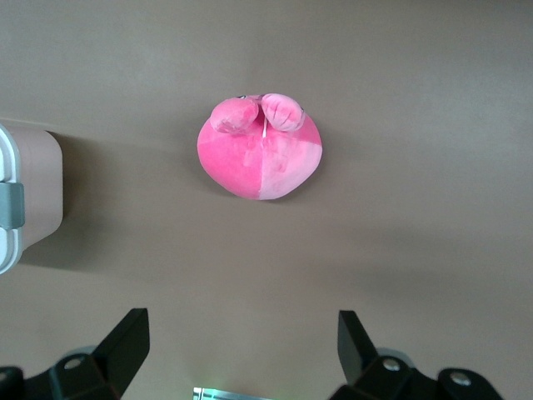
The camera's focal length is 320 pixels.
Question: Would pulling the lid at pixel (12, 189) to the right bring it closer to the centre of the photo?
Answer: Yes.

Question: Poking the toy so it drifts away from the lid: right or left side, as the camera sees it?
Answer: Left.

